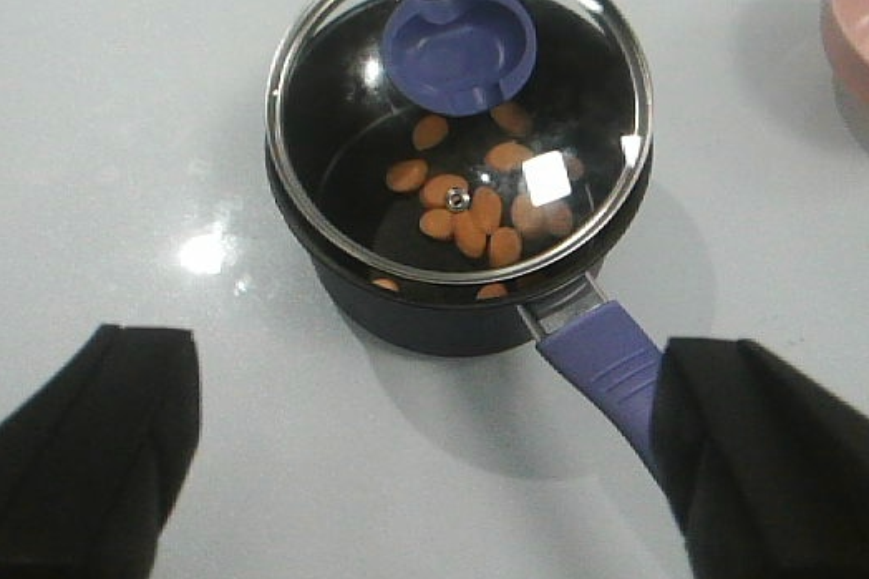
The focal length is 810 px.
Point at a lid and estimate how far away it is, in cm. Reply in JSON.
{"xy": [461, 88], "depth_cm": 31.3}
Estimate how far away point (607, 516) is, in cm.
36.4
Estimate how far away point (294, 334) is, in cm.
41.1
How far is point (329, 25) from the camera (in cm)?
39.2
